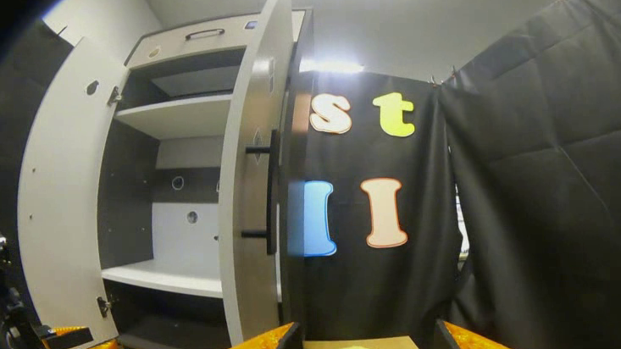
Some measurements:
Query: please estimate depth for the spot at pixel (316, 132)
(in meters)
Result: 1.092 m
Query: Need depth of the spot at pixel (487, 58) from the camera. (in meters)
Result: 0.825 m
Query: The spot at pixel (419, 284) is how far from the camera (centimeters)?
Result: 90.0 cm
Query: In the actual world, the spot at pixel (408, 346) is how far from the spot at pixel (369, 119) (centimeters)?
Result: 105.8 cm
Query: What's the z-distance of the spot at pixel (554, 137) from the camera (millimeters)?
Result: 496 mm
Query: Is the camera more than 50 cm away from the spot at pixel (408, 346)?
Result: yes
